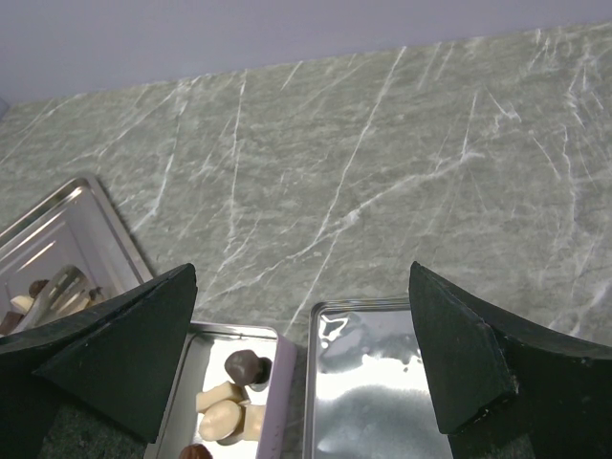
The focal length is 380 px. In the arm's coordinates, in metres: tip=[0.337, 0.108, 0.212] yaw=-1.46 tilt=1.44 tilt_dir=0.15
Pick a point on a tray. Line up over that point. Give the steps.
Tray: at (368, 401)
Where the gripper would land: (380, 372)
Offset right in the picture ≈ -0.011 m
Offset up in the picture ≈ -0.022 m
Picture right, in the arm's axes = (cos(yaw), sin(yaw)) = (cos(-1.46), sin(-1.46)) = (0.111, -0.994)
Picture up, in the arm's axes = (-sin(yaw), cos(yaw)) = (0.994, 0.111)
Move = offset right × picture right + offset up × picture up = -0.011 × (0.111, -0.994) + (-0.022) × (0.994, 0.111) = (-0.023, 0.008) m
Target = tip + move = (0.337, 0.108) + (-0.023, 0.008) = (0.314, 0.116) m
Length of the move = √((-0.023)² + 0.008²) = 0.024 m
Lined up before the move (within 0.02 m)? 0.024 ≥ 0.02, so no
